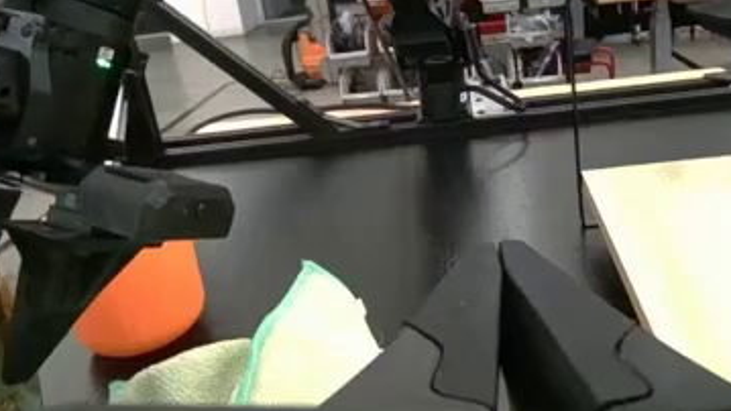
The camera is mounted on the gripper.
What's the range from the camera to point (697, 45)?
It's about 328.8cm away.
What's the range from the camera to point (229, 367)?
It's about 32.0cm away.
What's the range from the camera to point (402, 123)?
It's about 77.0cm away.
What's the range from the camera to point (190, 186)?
It's about 25.3cm away.
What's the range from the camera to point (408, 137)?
It's about 75.8cm away.
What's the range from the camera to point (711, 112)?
It's about 70.0cm away.
